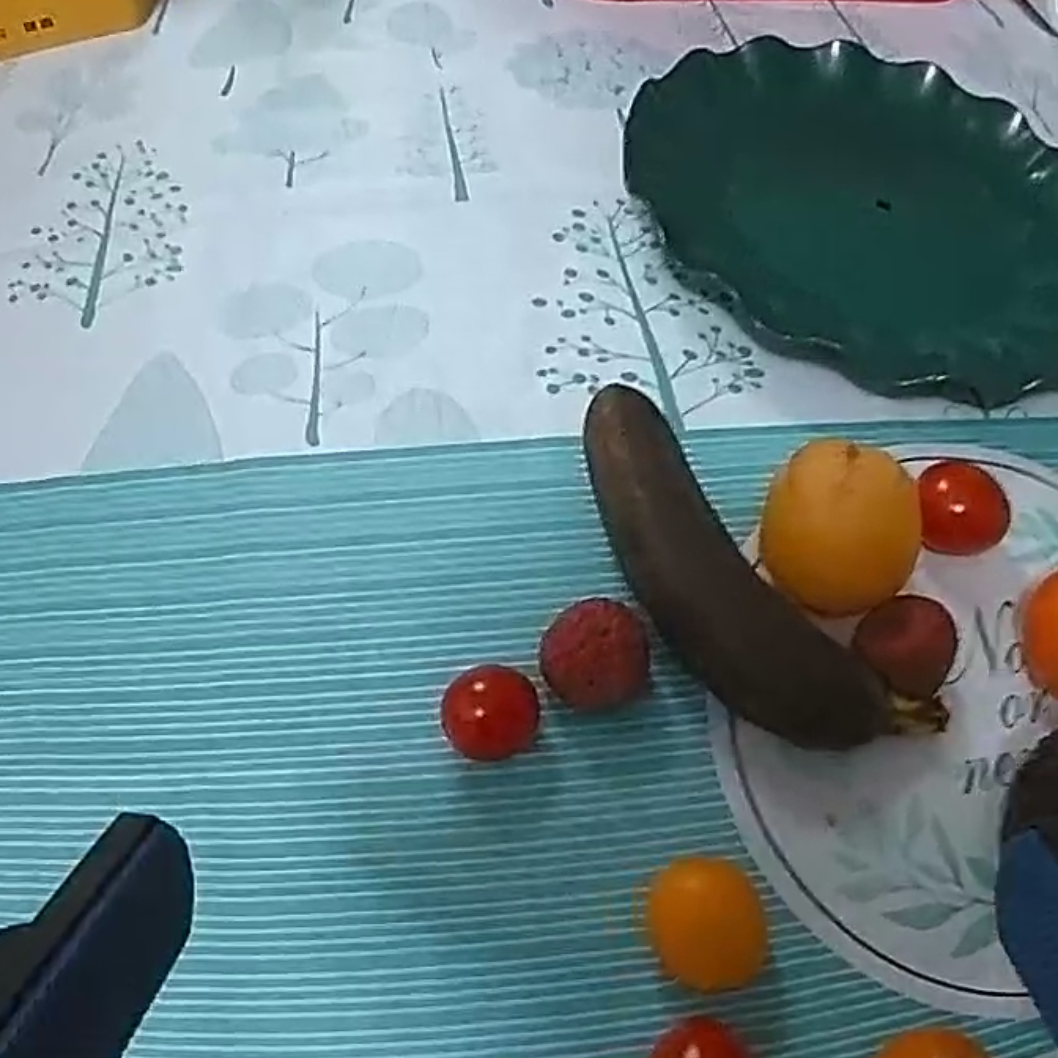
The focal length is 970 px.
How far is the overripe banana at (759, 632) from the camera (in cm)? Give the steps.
Actual span ≈ 12.6 cm
Opposite edges: (583, 445), (865, 744)
Apparent span = √((865 − 583)² + (744 − 445)²) = 411 px
Depth = focal length × actual span ÷ apparent span = 970 × 12.6 ÷ 411 = 29.7 cm
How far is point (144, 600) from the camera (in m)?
0.293
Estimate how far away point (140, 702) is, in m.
0.275
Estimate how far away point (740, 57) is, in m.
0.441
